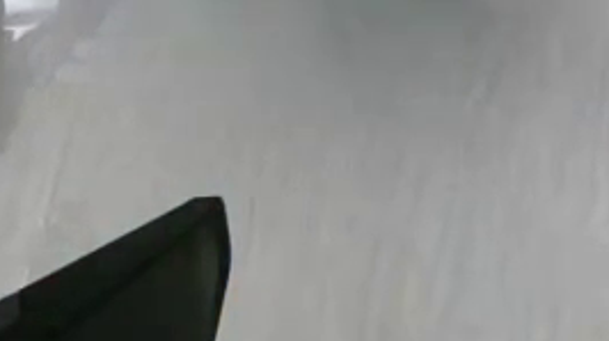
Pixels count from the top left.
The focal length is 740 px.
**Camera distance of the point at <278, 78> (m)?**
around 0.392 metres

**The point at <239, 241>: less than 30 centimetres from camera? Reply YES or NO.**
NO

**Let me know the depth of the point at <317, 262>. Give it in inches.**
around 13.6 inches

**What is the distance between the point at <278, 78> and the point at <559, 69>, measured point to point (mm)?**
around 144 millimetres

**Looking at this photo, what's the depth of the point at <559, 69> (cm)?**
around 34.2 centimetres

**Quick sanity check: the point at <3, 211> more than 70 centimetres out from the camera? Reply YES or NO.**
NO

